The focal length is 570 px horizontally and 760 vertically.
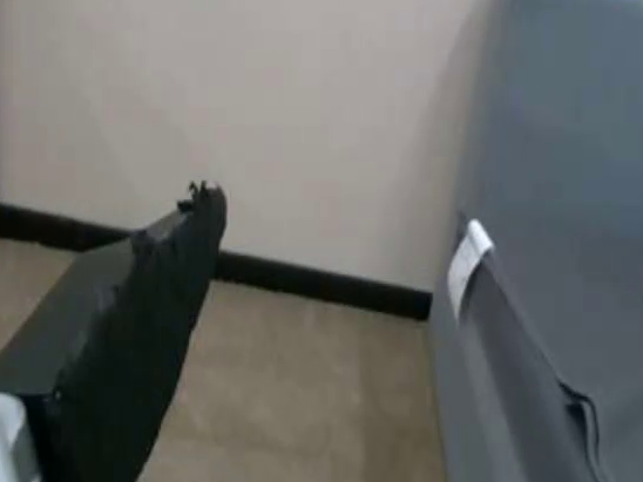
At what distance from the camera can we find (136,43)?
1056 mm

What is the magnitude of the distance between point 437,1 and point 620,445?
0.731 m

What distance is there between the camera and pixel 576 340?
0.572 m

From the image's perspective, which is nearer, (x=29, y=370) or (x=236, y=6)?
(x=29, y=370)

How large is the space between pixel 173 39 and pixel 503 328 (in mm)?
713

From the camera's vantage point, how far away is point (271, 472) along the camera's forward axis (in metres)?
0.837

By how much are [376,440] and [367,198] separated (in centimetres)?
37.0

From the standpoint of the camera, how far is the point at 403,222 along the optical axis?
1.149 metres

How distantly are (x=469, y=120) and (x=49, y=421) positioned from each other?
1.031m

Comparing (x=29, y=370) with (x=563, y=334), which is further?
(x=563, y=334)

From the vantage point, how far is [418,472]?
0.880 meters

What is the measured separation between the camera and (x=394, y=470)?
34.51 inches

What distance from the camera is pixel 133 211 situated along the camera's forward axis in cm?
114.9

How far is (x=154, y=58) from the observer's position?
3.486 feet

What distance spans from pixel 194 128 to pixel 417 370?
1.747ft

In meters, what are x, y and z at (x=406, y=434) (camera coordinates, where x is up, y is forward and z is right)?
(-0.238, 0.939, 0.141)

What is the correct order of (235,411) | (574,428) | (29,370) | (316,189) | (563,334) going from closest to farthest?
(29,370), (574,428), (563,334), (235,411), (316,189)

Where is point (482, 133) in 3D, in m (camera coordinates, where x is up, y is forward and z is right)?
(0.139, 0.952, 0.277)

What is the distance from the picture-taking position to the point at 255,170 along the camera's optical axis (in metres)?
1.122

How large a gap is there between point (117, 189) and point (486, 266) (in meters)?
0.728

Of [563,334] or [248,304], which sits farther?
[248,304]

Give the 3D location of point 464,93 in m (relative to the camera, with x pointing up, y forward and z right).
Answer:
(0.212, 1.064, 0.273)

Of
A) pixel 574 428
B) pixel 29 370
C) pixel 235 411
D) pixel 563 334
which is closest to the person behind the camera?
pixel 29 370
